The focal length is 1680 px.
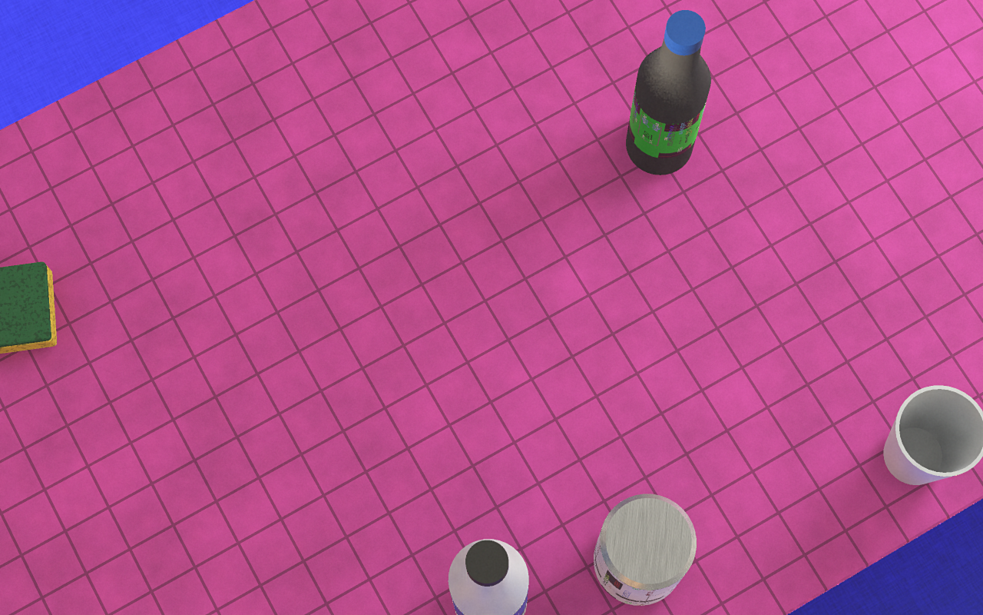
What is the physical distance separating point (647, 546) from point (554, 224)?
32.5 centimetres

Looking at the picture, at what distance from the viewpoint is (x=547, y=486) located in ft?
4.611

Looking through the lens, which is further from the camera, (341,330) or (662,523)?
(341,330)

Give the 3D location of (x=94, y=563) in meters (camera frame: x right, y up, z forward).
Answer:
(-0.329, -0.212, 1.390)

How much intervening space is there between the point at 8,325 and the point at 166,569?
0.248 metres

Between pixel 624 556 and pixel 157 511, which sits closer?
pixel 624 556

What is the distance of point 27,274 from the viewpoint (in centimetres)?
143.7

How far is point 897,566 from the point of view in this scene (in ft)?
6.820

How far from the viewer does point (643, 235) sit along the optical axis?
1.468 meters

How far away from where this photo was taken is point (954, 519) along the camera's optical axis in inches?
82.48

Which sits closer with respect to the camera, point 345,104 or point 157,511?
point 157,511

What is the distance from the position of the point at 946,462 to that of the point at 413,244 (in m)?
0.488

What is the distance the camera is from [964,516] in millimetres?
2096

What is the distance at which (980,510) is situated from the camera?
209.8cm

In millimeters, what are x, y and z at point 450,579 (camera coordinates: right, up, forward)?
(-30, -201, 1242)

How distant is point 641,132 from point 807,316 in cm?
21.5

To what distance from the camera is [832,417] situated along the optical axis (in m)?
1.420
